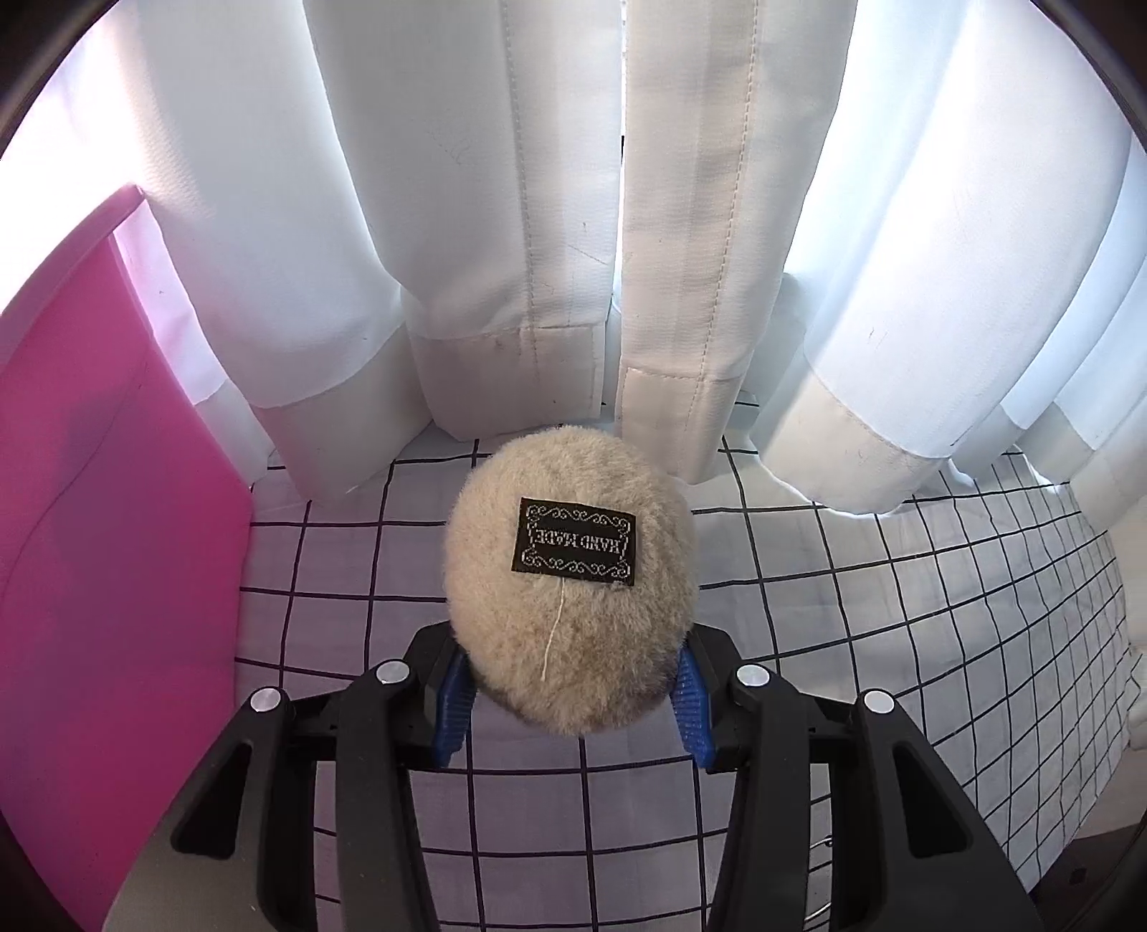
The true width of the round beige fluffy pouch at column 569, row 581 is 54 mm.
